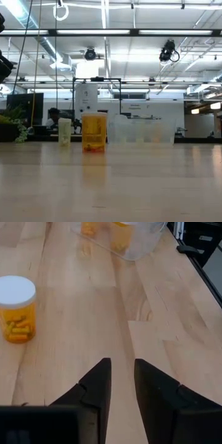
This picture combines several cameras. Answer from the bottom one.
### Distance from the end of the fingers to the wider bottle located at (13,308), please. Measure in mm.
139 millimeters

